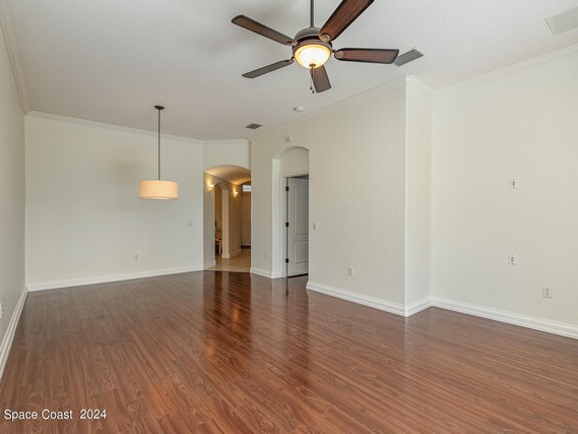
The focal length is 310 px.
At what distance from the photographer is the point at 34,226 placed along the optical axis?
5353 mm

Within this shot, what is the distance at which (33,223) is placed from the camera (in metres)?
5.35

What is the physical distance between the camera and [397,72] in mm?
3903

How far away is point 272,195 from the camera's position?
653 cm

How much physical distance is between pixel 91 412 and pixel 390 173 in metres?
3.97

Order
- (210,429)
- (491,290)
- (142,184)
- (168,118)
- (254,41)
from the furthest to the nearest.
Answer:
(168,118), (142,184), (491,290), (254,41), (210,429)

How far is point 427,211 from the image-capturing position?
4.51 m

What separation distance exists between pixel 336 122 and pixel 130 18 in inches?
123

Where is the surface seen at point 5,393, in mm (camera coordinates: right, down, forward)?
(-2091, 1304, 2298)

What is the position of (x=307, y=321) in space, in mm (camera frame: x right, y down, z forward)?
(226, 1298, 3886)

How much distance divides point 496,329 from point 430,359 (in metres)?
1.30

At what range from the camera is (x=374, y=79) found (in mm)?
4107

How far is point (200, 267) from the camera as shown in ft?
24.1

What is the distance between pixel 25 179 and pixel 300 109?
4.80m

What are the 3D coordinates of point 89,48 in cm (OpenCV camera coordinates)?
(-210, -178, 328)

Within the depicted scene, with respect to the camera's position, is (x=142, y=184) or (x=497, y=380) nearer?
(x=497, y=380)

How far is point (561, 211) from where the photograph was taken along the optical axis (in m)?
3.46

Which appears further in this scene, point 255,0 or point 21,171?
point 21,171

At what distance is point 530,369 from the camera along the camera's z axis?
269cm

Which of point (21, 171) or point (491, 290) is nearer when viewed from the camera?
point (491, 290)

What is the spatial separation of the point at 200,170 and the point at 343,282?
4351mm

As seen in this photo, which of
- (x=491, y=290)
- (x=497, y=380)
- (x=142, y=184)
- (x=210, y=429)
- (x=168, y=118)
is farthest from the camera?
(x=168, y=118)

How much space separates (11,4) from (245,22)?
2.10m
